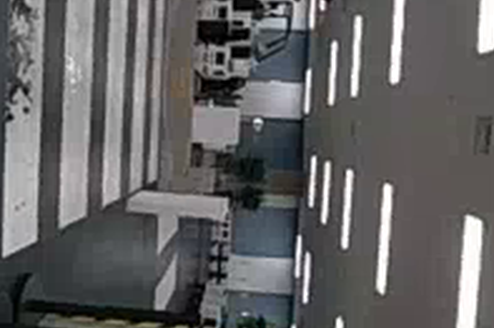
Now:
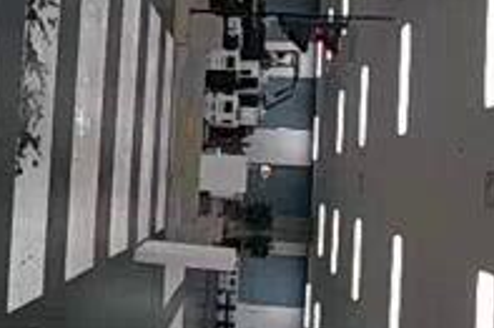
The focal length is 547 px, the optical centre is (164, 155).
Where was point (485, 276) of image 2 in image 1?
[472, 221]
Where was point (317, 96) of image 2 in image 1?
[309, 48]
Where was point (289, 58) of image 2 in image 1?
[282, 9]
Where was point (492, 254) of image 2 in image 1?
[480, 196]
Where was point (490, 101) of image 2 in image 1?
[483, 47]
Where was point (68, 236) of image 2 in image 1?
[61, 186]
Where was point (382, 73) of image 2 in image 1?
[375, 22]
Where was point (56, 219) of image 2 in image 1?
[48, 166]
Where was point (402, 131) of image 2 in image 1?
[394, 80]
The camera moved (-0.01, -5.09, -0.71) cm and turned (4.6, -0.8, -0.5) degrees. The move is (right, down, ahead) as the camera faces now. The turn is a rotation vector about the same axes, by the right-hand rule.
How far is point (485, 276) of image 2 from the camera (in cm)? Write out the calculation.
Same point in image 1: (472, 221)
Lens distortion: small
With the camera's turn undone = (472, 221) rotated by (-4.6, 0.8, 0.5) degrees = (486, 270)
Disparity in y = 270 - 276 = -6 px, too small to triangulate
Estimated depth ≈ 375.7 cm
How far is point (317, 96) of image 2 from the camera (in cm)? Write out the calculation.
Same point in image 1: (309, 48)
Lens distortion: small
With the camera's turn undone = (309, 48) rotated by (-4.6, 0.8, 0.5) degrees = (316, 94)
Disparity in y = 94 - 96 = -2 px, too small to triangulate
Estimated depth ≈ 1301.2 cm
